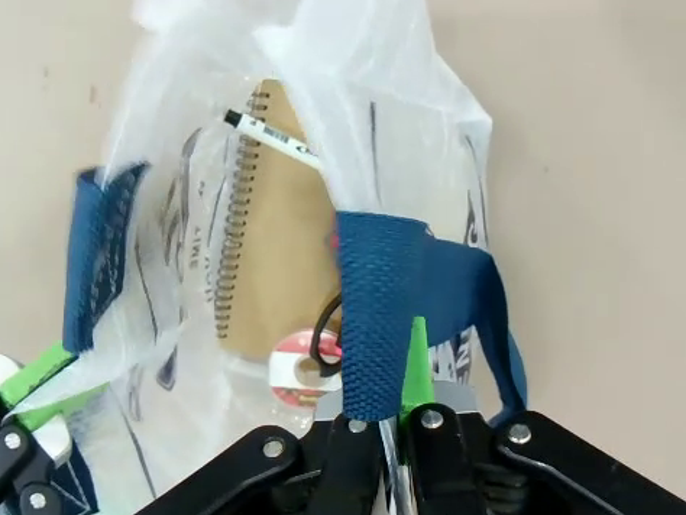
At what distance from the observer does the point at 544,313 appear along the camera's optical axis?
37.4 cm

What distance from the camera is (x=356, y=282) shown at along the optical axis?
0.111 metres

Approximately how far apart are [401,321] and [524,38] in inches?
12.09

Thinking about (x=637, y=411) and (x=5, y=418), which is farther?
(x=637, y=411)

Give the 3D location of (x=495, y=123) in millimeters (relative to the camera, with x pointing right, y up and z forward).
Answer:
(108, 94, 353)

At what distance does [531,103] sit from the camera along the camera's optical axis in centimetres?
34.7

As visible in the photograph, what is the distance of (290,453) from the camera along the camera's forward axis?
0.098 metres

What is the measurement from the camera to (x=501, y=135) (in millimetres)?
354

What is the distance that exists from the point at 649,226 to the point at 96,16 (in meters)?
0.476

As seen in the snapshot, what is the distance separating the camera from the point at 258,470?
0.094m

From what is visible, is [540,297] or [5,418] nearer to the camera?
[5,418]

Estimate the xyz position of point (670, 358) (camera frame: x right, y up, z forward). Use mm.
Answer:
(268, -85, 368)

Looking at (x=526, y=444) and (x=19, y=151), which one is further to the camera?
(x=19, y=151)

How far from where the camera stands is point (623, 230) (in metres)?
0.355

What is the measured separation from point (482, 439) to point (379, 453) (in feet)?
0.074

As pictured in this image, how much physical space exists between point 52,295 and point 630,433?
0.518 meters

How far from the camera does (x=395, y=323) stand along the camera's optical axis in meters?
0.111
